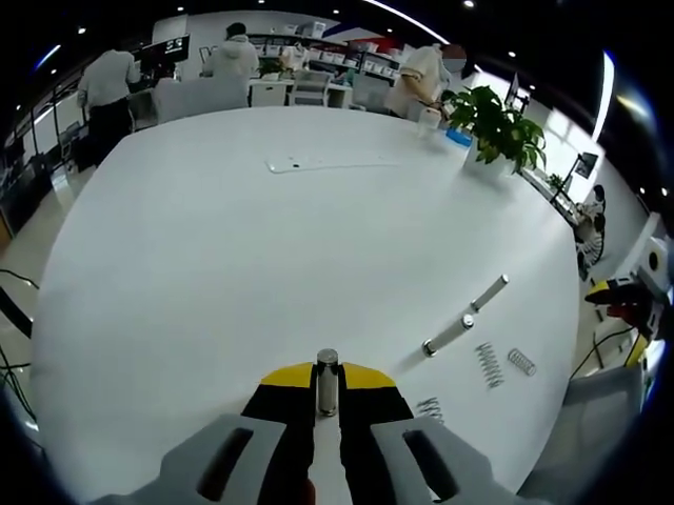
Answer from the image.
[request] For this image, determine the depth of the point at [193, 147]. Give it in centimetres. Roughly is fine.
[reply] Close to 38 centimetres.
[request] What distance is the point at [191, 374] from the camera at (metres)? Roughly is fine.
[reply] Roughly 0.13 metres.
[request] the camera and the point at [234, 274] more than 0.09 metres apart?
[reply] yes
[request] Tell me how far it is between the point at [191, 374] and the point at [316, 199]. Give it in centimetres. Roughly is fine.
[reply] About 26 centimetres.
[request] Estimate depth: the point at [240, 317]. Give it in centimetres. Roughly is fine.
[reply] 17 centimetres from the camera.
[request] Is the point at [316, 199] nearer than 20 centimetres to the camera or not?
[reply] no
